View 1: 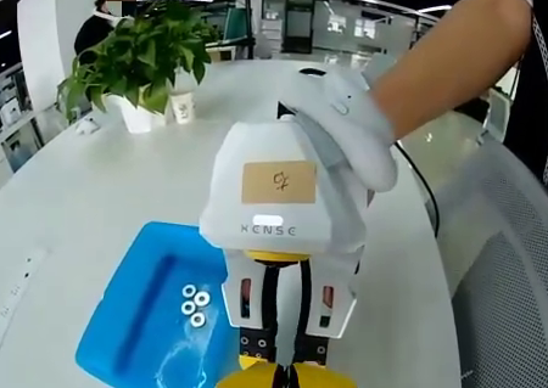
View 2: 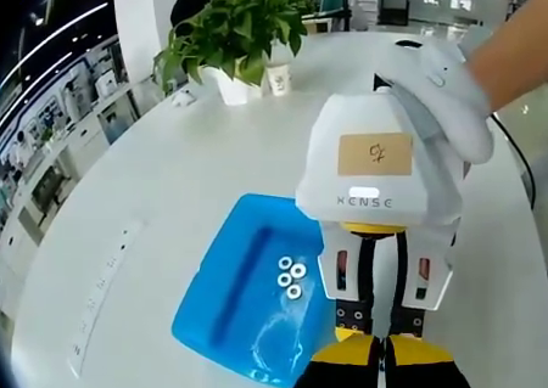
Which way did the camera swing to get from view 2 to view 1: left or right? right
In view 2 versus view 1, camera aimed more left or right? left
